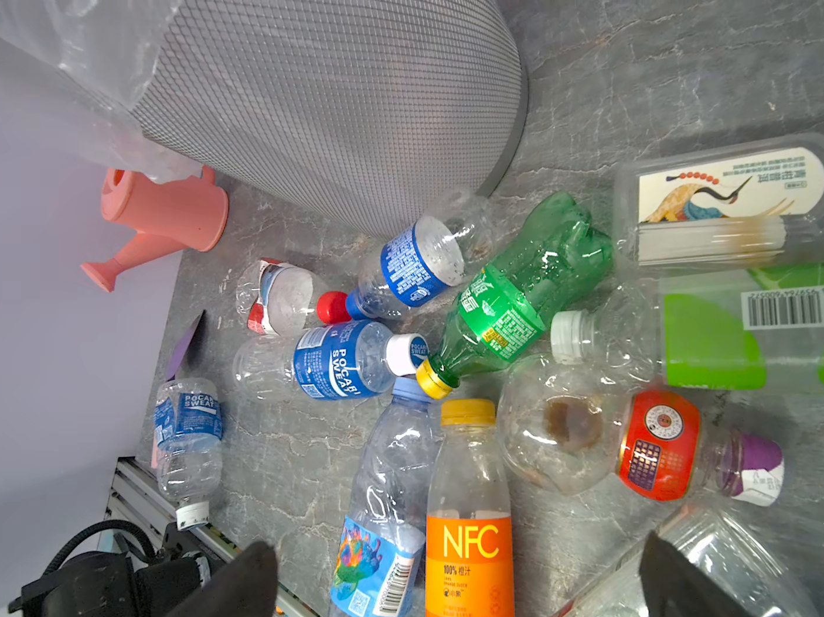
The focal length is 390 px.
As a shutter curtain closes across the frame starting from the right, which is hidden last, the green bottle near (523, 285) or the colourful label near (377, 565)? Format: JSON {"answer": "the colourful label"}
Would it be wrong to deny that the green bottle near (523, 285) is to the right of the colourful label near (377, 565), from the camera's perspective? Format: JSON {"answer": "yes"}
